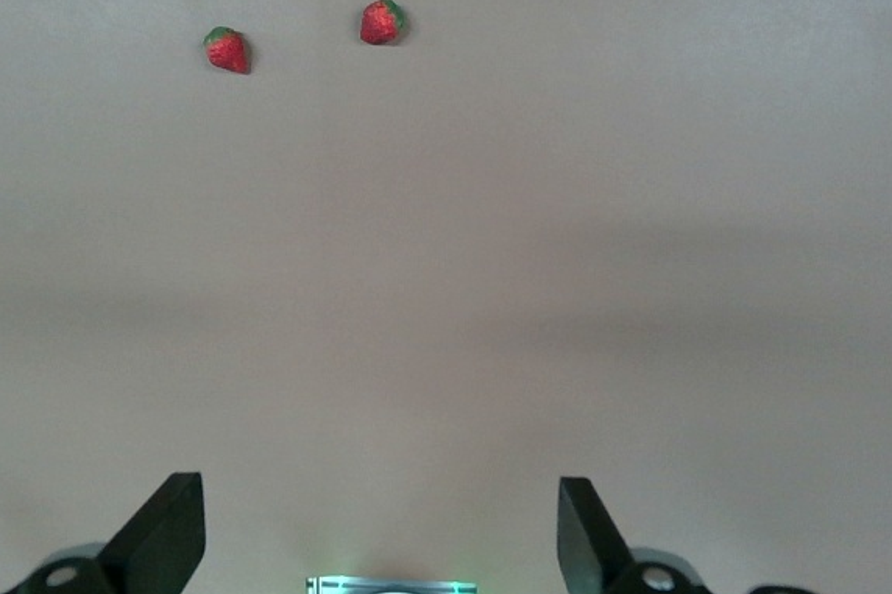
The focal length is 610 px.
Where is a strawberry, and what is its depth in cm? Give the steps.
Location: (223, 42)
Edges: (226, 27), (226, 69)
Size in the image = 69 - 27 = 42 px
True size ~ 3.3 cm
Distance from the camera = focal length * true size / size in the image = 610 * 3.3 / 42 = 47.9 cm
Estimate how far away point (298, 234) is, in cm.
56.8
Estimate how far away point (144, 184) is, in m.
0.554
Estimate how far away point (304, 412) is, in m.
0.627
